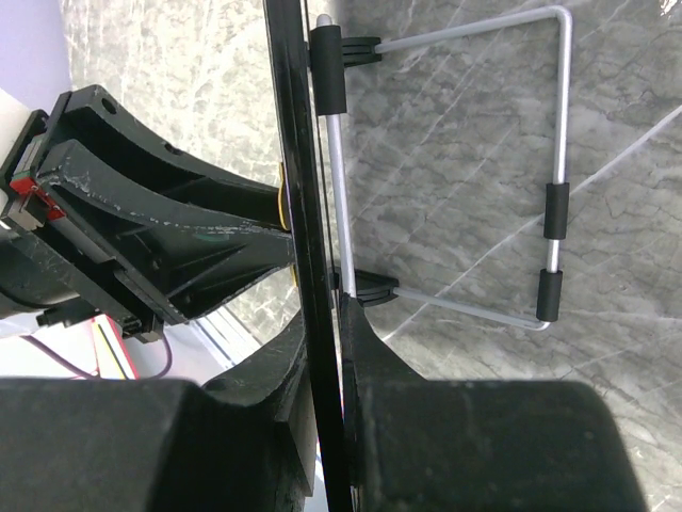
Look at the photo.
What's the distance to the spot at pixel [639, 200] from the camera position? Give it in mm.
178 mm
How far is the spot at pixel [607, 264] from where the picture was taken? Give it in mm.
194 mm
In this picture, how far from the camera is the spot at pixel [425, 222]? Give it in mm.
257 mm
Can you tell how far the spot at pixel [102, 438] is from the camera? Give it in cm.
3.0 cm
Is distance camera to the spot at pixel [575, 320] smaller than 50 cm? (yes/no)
yes
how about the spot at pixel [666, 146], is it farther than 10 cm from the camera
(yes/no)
yes
